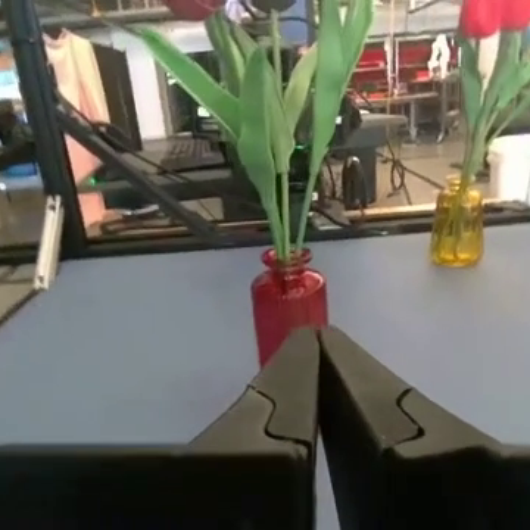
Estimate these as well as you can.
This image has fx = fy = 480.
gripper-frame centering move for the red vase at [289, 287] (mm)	1 right, then 63 down
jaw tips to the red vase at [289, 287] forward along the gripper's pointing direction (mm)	186
